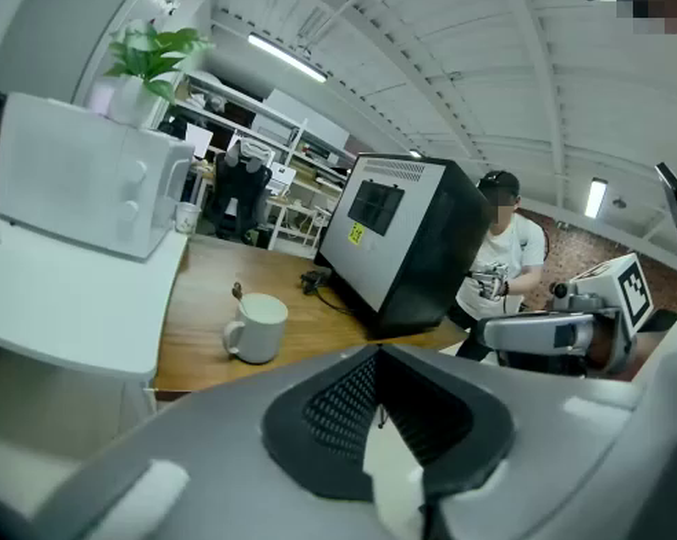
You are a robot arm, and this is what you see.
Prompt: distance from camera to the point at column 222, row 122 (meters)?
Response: The point at column 222, row 122 sits about 2.45m away.

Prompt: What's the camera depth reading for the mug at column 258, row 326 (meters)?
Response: Roughly 0.31m.

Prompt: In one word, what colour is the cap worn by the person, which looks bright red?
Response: Black

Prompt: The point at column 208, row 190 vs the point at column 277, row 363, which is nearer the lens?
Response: That's the point at column 277, row 363.

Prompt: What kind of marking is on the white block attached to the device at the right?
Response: It has a black-and-white square marker with a blocky pattern, like a fiducial tag.

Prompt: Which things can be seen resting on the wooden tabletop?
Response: A mug with a utensil handle sticking out, a boxy appliance, a black cable and plug

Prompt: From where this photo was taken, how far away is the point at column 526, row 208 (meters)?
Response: That's 2.97m.

